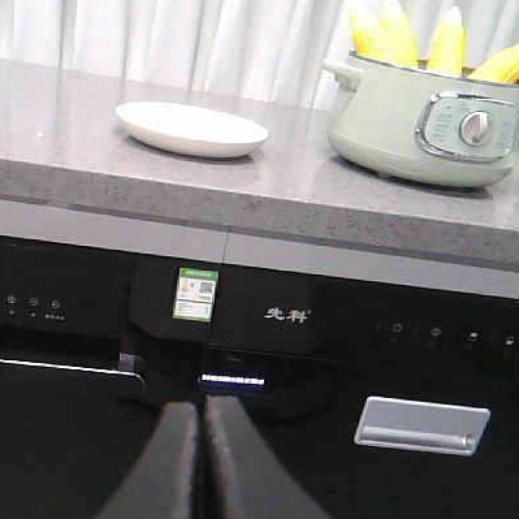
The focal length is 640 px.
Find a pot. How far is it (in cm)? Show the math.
Position in the image: (407, 122)
Endpoints: (418, 180), (435, 73)
Span in the image = sqrt((435 - 418)^2 + (180 - 73)^2) = 108 px
Physical span: about 12.2 cm
Distance = focal length * physical span / span in the image = 640 * 12.2 / 108 = 72.3 cm
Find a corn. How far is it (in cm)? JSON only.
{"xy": [507, 64], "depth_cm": 83.4}
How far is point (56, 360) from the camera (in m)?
0.746
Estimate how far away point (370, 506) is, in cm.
88.7
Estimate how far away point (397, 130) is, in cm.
76.8
